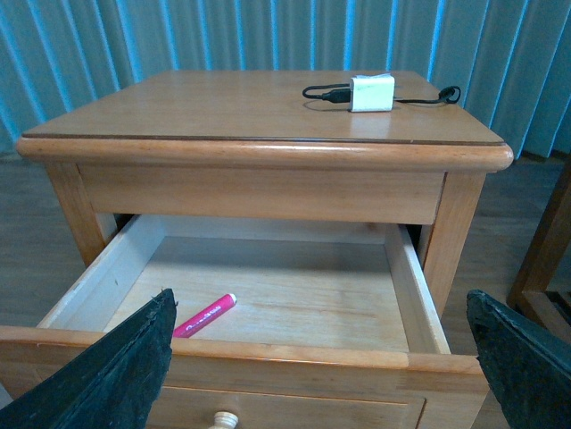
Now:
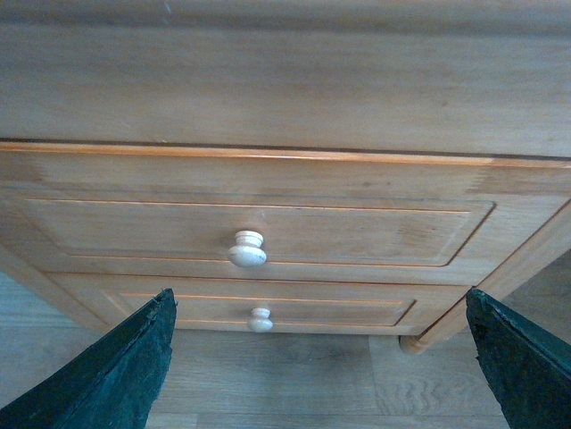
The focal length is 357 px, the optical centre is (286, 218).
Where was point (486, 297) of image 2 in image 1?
on the gripper
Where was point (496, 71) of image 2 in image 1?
[357, 184]
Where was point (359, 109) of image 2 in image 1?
[307, 200]
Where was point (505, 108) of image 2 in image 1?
[368, 200]
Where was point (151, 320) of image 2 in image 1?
on the gripper
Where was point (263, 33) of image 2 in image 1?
[267, 170]
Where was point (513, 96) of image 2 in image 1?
[368, 194]
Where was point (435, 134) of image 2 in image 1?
[342, 212]
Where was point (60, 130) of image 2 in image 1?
[179, 209]
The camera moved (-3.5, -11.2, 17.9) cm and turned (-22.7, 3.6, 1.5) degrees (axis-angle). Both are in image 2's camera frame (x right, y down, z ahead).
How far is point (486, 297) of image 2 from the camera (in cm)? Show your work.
Match in image 1: it moves with the camera, so can't triangulate
Depth: about 9.2 cm
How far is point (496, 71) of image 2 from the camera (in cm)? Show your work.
Match in image 1: (357, 184)
Lens distortion: small
Corrected for the turn = (357, 184) rotated by (22.7, -3.6, -1.5) degrees = (338, 26)
Disparity in x = 338 - 496 = -158 px
Pixels from centre = 338 - 286 = 52 px
Depth = (focal length * move right - pixels from centre * move ahead) / disparity = (357 * (-3.5) - 52 * 17.9) / (-158) = (-1249.5 - 930.8) / (-158) = -2180.3 / (-158) = 13.8 cm
